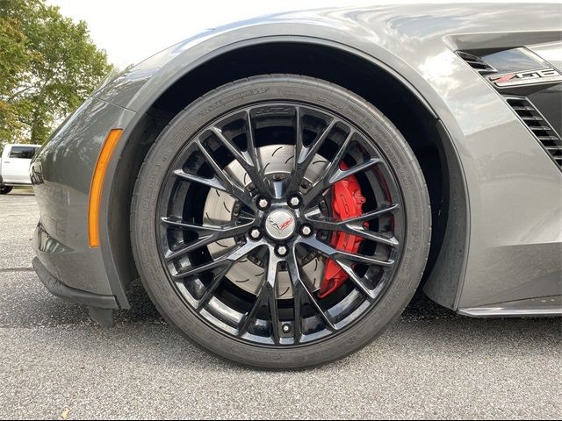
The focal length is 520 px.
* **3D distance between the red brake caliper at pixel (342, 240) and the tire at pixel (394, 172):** 21.0 cm
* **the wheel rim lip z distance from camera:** 113.7 cm
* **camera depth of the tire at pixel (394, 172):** 110.9 cm
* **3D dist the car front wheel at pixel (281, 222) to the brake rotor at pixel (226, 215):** 15.7 cm
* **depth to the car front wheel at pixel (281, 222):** 112.9 cm
